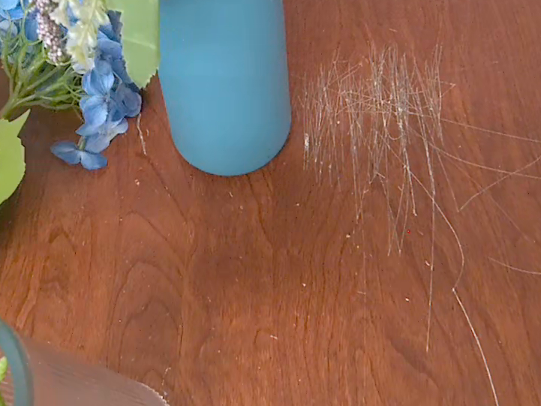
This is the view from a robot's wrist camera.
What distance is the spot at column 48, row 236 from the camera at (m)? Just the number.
0.390
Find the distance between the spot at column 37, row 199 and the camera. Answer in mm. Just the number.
405
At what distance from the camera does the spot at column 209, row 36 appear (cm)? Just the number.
27.9
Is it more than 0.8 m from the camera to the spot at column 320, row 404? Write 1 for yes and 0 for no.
0
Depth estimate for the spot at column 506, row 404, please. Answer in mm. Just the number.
332
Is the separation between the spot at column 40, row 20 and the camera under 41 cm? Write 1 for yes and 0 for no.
1
